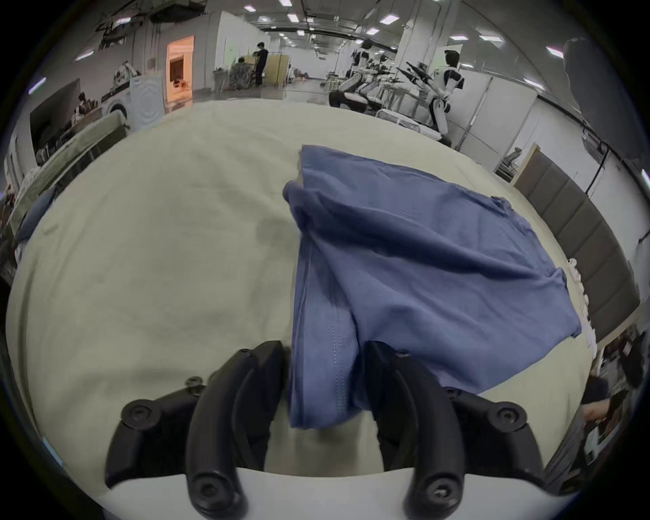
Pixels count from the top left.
Which is nearest the camera out of pixel x=416, y=137 and the shirt at x=404, y=267?
A) pixel x=416, y=137
B) the shirt at x=404, y=267
-> B
i need the depth for pixel x=249, y=131
A) 54.0 cm
B) 29.3 cm
C) 99.6 cm
-> B
What's the range from the camera to pixel x=293, y=229?
A) 7.2 cm
B) 15.5 cm
-> B
Give me the range from the camera to pixel x=280, y=287.
A) 12.3 cm
B) 21.9 cm
-> A
Between pixel x=416, y=137 and the shirt at x=404, y=267, how far is it?
A) 67.7 cm
B) 296.6 cm
C) 181.3 cm
D) 110.8 cm
-> A
